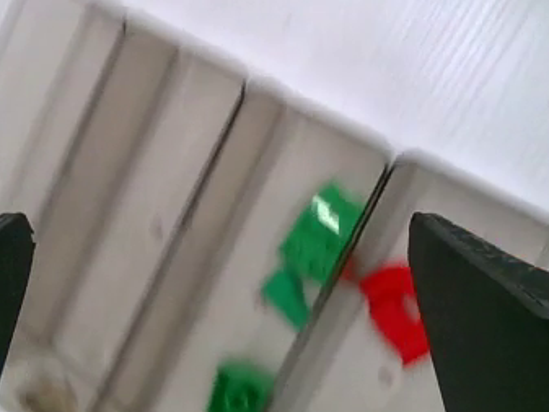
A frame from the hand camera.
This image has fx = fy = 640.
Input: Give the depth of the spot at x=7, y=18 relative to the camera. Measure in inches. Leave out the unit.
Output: 17.2
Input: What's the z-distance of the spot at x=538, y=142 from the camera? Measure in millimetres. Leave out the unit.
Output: 320
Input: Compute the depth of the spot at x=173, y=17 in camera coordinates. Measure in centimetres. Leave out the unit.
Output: 38.9
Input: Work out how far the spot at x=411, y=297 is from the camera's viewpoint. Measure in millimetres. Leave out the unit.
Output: 329
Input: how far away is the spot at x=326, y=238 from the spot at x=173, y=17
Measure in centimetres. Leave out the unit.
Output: 17.1
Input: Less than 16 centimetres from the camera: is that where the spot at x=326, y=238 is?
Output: No.
